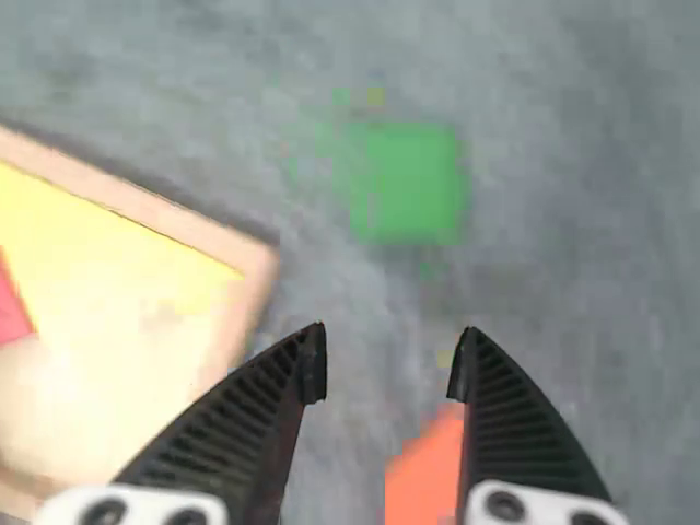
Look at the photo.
Depth estimate for the wooden tray at pixel (253, 264), please. No need to be exact. Use a full sentence.
Seen from the camera, the wooden tray at pixel (253, 264) lies at a depth of 17 cm.
In this picture, how far from the camera is the spot at (63, 23)? No need to be exact. Use a full sentence.
The spot at (63, 23) lies at roughly 17 cm from the camera.
How far off is the spot at (382, 392) from whoever took this picture? No need to be exact. Use a full sentence.
The spot at (382, 392) has a depth from the camera of 18 cm.
More than 10 cm between the camera and the spot at (567, 323)? True or false?
true
Which one is closer up, the spot at (521, 407) or the spot at (330, 161)? Use a full sentence.
Out of the spot at (521, 407) and the spot at (330, 161), closest to the camera is the spot at (521, 407).
